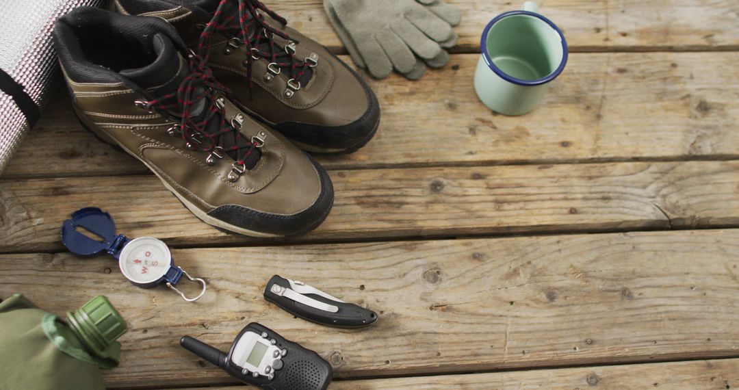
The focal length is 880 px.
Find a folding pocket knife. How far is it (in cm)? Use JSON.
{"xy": [316, 304], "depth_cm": 77.2}
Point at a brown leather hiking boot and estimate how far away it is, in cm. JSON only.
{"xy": [187, 124], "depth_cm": 74.2}
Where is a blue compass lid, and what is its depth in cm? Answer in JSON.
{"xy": [95, 228], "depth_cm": 79.9}
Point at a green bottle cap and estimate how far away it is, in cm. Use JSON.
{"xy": [98, 326], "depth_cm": 66.3}
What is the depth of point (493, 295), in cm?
81.2
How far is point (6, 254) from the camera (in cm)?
79.5
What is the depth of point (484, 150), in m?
0.875
